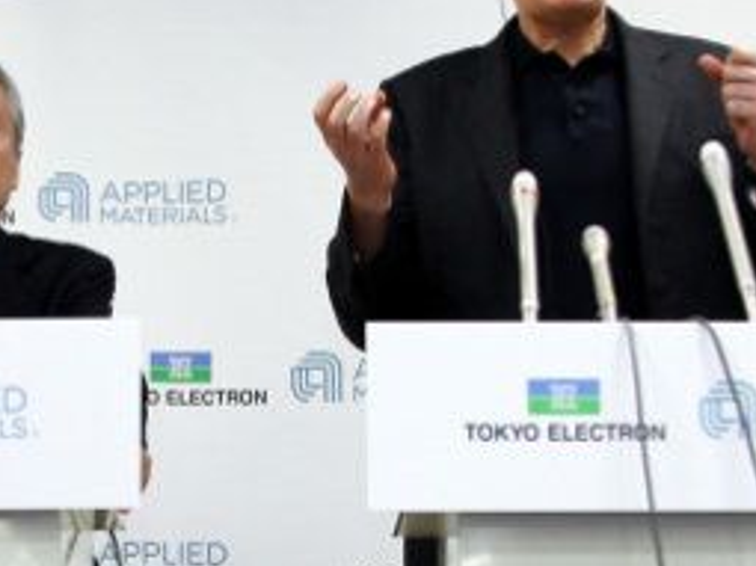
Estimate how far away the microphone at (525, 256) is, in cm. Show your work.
Edge pixels: (524, 170), (525, 322)
True size parallel to the image plane ≈ 17.8 cm
Size in the image = √((525 − 524)² + (322 − 170)²) = 152 px
Focal length ≈ 1810 px
Depth = focal length × true size ÷ size in the image = 1810 × 17.8 ÷ 152 = 212.0 cm
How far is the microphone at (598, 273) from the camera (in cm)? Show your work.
Edge pixels: (594, 225), (605, 322)
True size parallel to the image plane ≈ 11.3 cm
Size in the image = √((605 − 594)² + (322 − 225)²) = 98 px
Depth = focal length × true size ÷ size in the image = 1810 × 11.3 ÷ 98 = 208.7 cm
